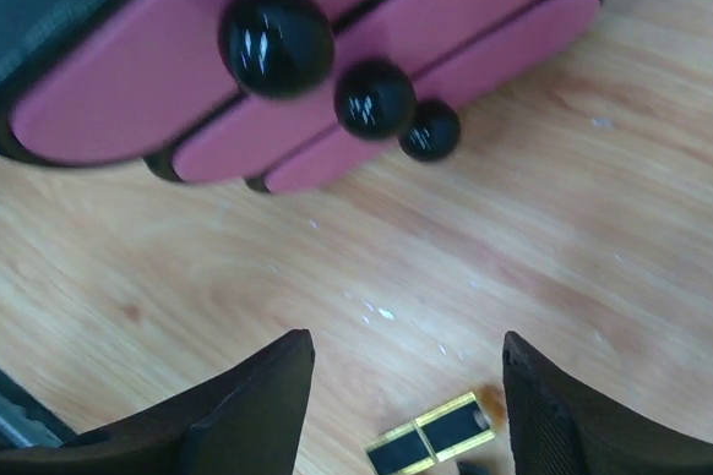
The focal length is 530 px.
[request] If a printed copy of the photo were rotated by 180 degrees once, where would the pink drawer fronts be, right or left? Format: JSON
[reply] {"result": "right"}
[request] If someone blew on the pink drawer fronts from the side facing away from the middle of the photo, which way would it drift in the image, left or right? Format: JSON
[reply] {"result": "right"}
